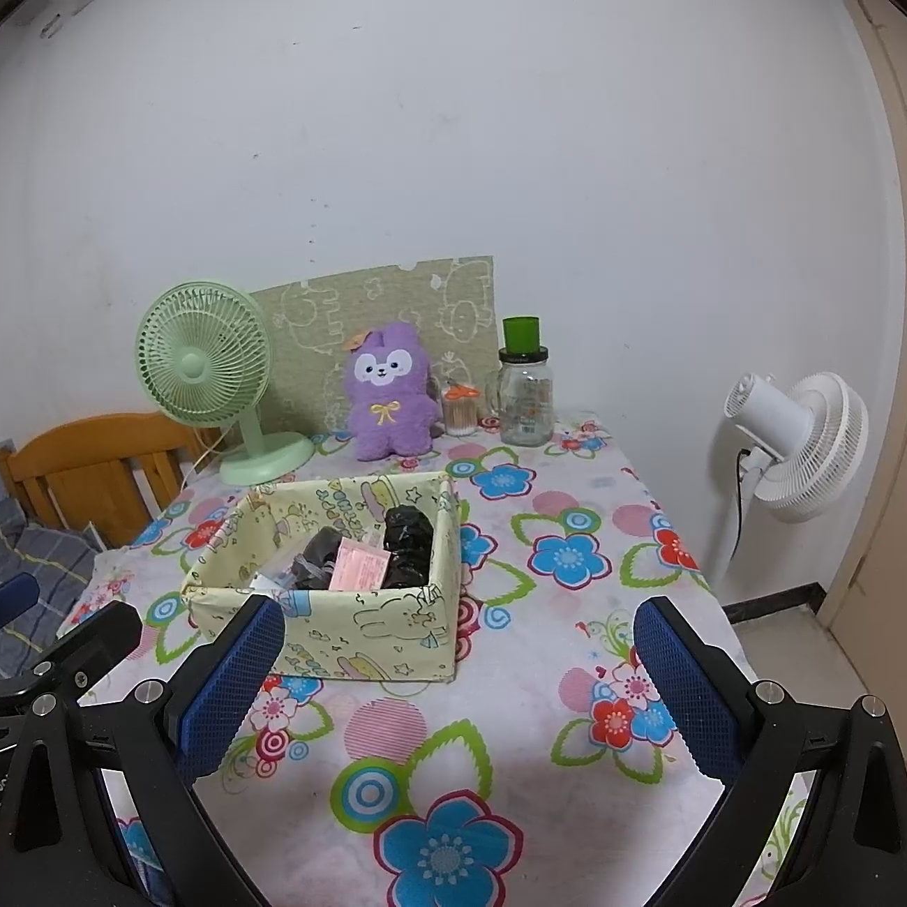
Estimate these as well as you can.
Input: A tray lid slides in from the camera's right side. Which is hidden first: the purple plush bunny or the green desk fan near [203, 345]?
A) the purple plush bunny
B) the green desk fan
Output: A)
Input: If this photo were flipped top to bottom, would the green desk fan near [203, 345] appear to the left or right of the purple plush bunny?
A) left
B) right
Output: A)
